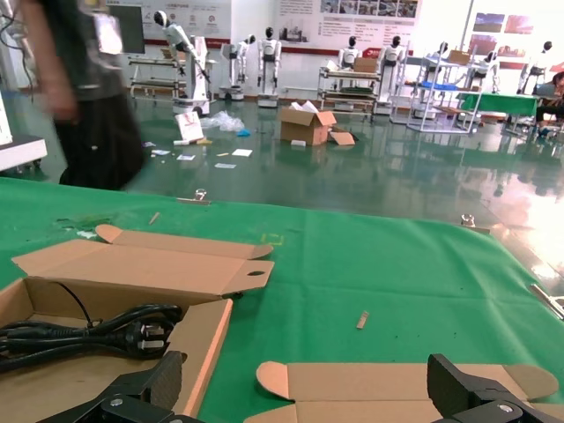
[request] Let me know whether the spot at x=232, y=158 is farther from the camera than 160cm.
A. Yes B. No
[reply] A
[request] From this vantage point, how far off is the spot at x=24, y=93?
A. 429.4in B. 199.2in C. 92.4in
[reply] B
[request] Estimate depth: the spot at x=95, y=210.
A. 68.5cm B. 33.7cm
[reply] A
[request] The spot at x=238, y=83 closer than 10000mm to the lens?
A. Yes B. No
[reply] A
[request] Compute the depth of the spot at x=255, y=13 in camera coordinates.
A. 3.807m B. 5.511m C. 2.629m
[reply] B
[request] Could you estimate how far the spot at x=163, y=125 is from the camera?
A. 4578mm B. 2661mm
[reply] A
